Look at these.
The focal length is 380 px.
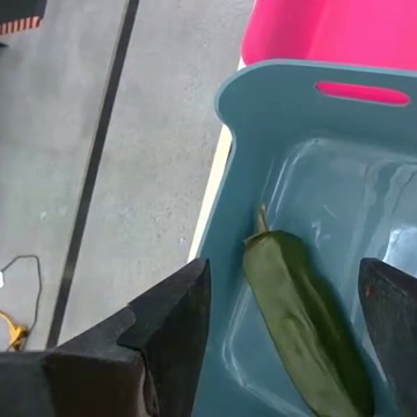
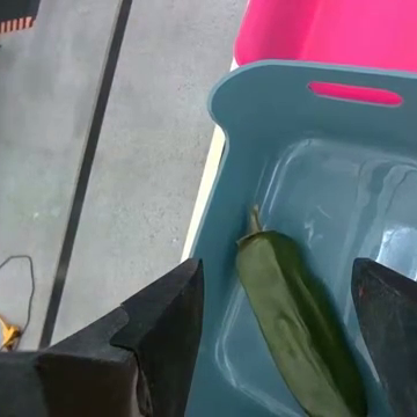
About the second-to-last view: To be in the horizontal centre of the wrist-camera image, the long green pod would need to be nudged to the left.
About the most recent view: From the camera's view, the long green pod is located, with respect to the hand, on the right.
